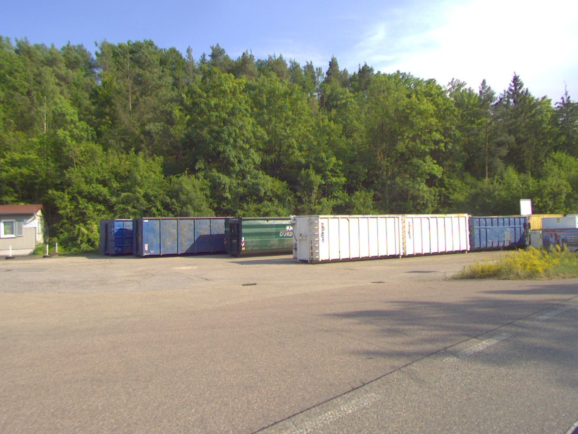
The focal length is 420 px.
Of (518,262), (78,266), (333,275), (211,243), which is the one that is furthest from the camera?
(211,243)

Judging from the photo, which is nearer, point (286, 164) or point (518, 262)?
point (518, 262)

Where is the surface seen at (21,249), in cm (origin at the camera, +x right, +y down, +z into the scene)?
(-2076, 242, 3085)

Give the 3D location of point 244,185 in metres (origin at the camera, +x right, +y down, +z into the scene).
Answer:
(-5.17, -3.56, 48.50)

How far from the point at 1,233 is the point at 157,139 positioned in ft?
65.7

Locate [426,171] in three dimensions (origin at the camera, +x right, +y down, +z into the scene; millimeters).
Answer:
(17162, -5538, 54778)

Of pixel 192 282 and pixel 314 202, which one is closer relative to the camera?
pixel 192 282

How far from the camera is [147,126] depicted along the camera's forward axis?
41384 mm

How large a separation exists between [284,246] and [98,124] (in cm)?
3260

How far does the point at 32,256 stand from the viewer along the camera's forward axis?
28930mm

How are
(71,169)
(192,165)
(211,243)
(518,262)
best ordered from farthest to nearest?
1. (192,165)
2. (71,169)
3. (211,243)
4. (518,262)

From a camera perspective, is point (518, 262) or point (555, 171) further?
point (555, 171)

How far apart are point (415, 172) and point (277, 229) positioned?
88.9ft

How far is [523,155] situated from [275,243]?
141 feet

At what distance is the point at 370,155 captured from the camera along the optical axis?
163 ft

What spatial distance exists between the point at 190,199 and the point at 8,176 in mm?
18765

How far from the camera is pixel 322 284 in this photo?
14576 mm

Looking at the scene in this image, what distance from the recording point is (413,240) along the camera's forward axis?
88.4 ft

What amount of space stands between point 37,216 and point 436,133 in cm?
4007

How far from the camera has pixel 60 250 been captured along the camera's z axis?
1264 inches

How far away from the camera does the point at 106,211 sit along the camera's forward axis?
1383 inches

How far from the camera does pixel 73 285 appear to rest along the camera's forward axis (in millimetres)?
15026

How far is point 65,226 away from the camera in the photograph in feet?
112
